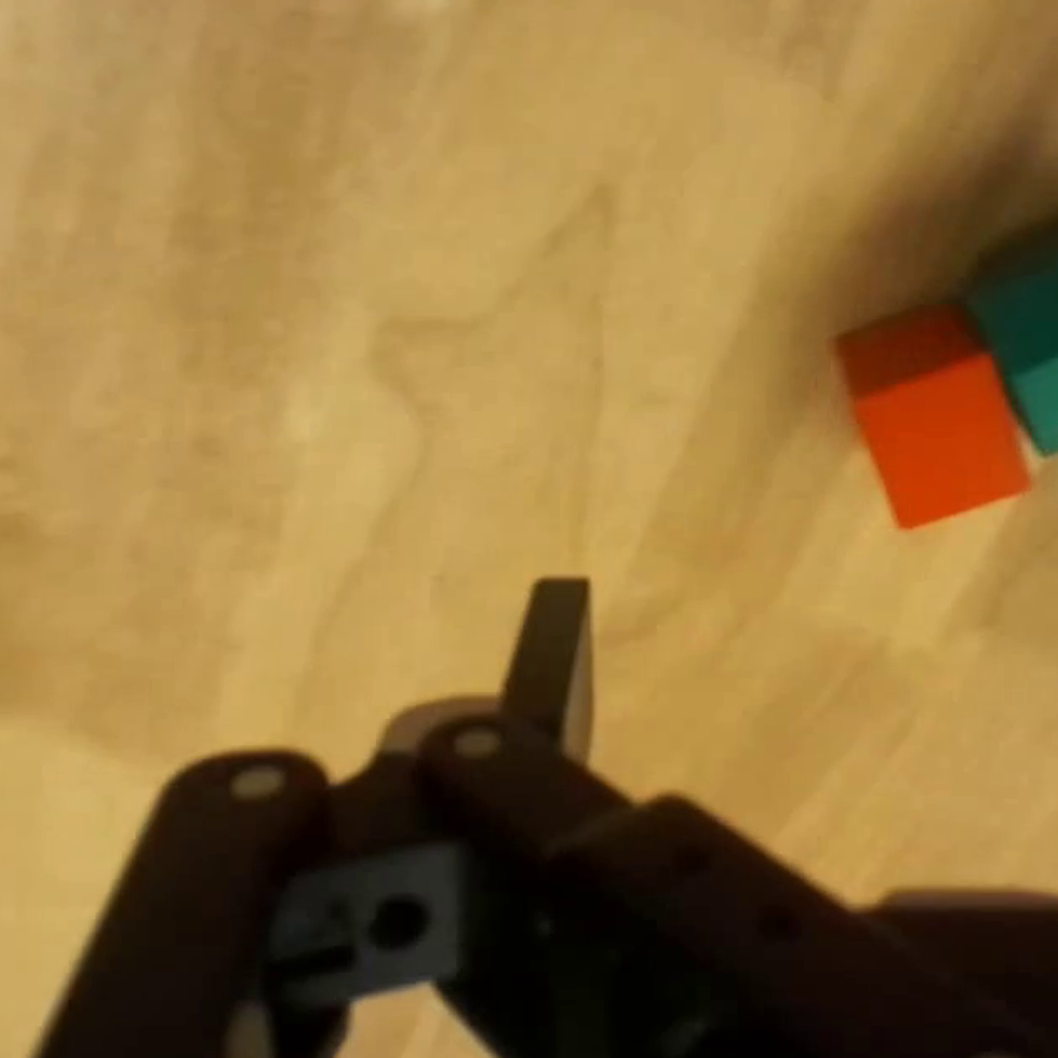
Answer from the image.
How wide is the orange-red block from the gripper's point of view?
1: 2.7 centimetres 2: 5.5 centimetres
1

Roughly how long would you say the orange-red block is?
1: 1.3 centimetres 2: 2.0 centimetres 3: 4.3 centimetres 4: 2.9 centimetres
3

